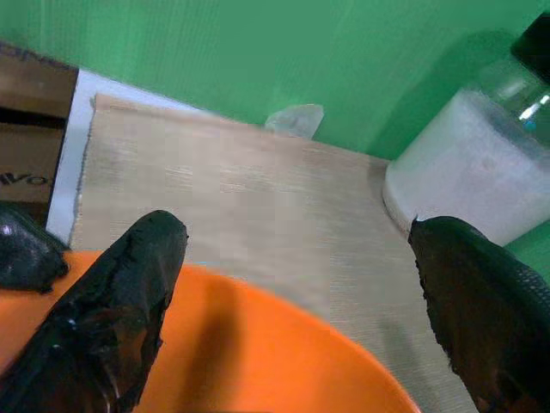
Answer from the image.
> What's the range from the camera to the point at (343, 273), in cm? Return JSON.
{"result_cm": 22.7}
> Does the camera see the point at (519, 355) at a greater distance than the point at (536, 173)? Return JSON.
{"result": false}
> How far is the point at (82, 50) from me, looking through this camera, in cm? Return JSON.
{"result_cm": 24.9}
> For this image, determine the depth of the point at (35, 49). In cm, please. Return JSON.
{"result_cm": 24.6}
